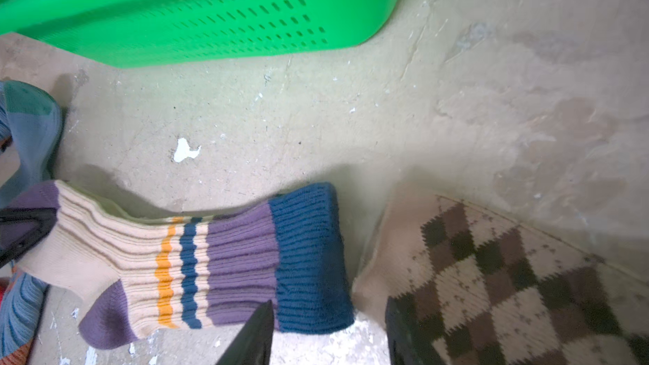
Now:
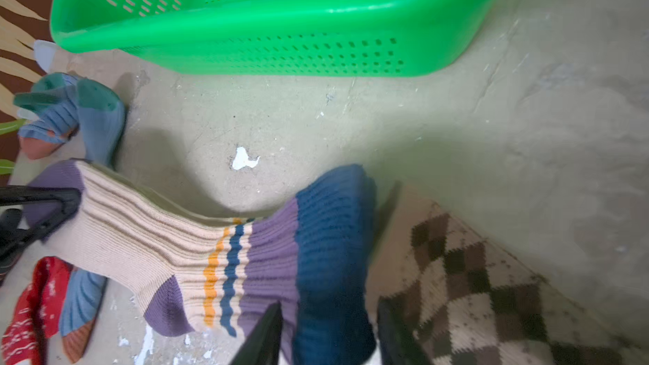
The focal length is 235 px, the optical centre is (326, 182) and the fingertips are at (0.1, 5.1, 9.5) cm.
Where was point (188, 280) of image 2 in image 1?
[136, 283]
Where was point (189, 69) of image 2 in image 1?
[127, 59]
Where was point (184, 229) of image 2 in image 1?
[124, 231]
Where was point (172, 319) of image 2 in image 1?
[111, 327]
